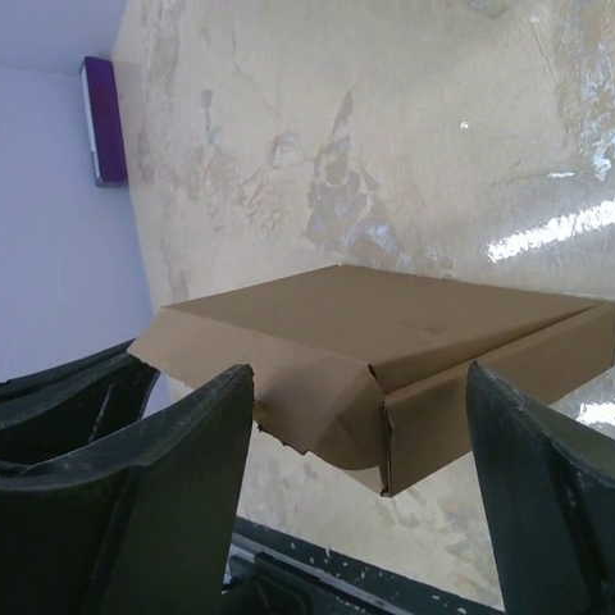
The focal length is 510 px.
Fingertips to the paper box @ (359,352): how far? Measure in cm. 0.7 cm, roughly.
